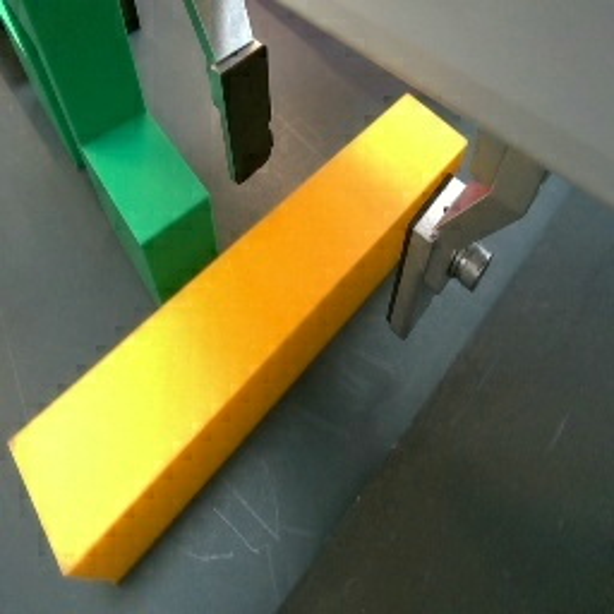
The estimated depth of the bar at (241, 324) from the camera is 132mm.
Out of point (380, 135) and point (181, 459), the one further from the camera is point (380, 135).
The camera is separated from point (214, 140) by 225mm.
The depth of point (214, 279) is 139mm.
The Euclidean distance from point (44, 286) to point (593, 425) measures 221mm.
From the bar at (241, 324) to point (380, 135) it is 99mm.
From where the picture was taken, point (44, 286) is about 178mm away.
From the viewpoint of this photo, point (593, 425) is 106mm away.
